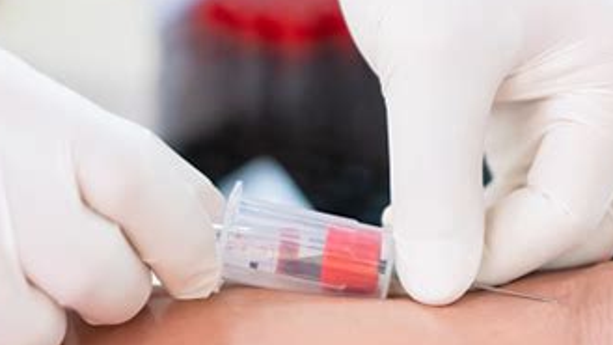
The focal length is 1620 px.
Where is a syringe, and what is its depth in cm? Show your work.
Pixel: (308, 250)
Edge pixels: (215, 228), (550, 299)
Size in pixels = √((550 − 215)² + (299 − 228)²) = 342 px
Physical size ≈ 8.7 cm
Depth = focal length × physical size ÷ size in pixels = 1620 × 8.7 ÷ 342 = 41.2 cm
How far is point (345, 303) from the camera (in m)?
0.418
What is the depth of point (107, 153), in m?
0.380
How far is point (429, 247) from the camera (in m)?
0.413
